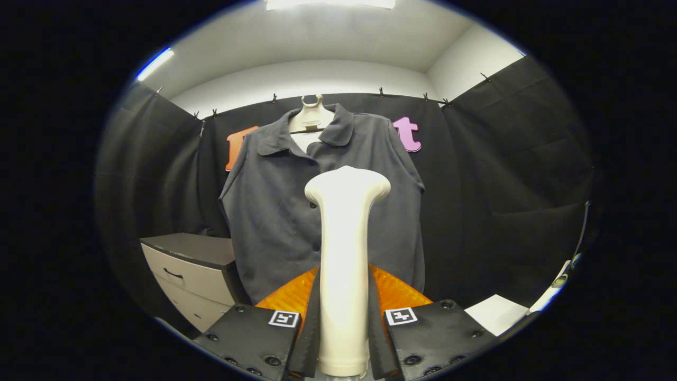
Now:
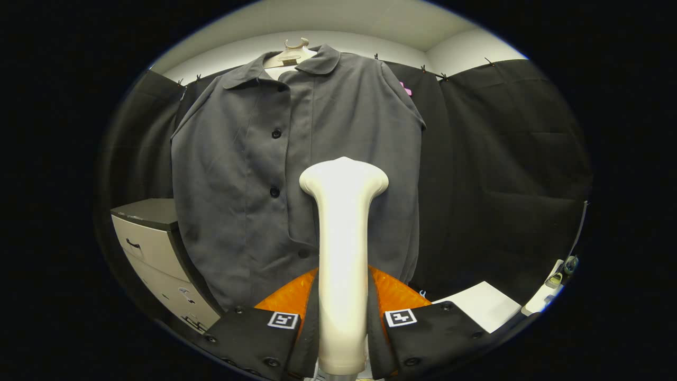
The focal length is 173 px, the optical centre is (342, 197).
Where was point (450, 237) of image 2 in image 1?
[464, 260]
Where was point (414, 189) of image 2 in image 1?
[416, 240]
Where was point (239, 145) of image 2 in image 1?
[284, 211]
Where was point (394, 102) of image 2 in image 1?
[399, 170]
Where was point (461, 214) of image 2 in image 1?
[473, 239]
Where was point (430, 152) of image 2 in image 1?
[440, 185]
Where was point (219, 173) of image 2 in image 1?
[269, 231]
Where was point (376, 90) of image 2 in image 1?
[385, 159]
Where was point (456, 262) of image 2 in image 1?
[471, 282]
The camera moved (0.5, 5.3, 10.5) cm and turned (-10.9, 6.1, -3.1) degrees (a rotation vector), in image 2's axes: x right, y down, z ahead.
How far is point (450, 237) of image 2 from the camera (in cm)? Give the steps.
Match in image 1: (464, 260)
Lens distortion: too large to triangulate
Depth by eye ~ 91.9 cm
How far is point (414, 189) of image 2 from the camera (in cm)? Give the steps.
Match in image 1: (416, 240)
Lens distortion: too large to triangulate
Depth by eye ~ 22.4 cm
